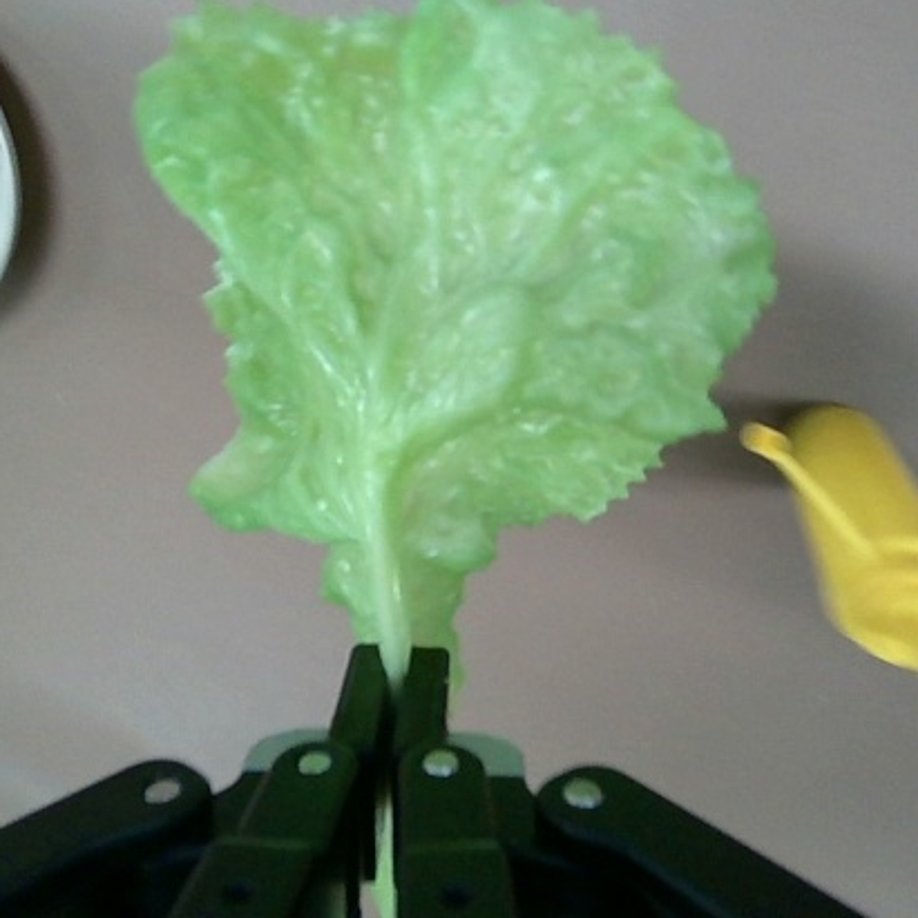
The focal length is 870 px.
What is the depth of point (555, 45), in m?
0.150
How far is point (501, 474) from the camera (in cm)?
17.5
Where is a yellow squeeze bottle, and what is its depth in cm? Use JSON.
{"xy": [905, 595], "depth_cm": 28.7}
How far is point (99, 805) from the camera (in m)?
0.106
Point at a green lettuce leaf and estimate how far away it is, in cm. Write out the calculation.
Location: (492, 264)
Opposite edges: (203, 5), (609, 501)
Size in pixels = sqrt((609 - 203)^2 + (501 - 5)^2) = 641 px
True size: about 12.7 cm
Distance from the camera = focal length * true size / size in pixels = 870 * 12.7 / 641 = 17.2 cm
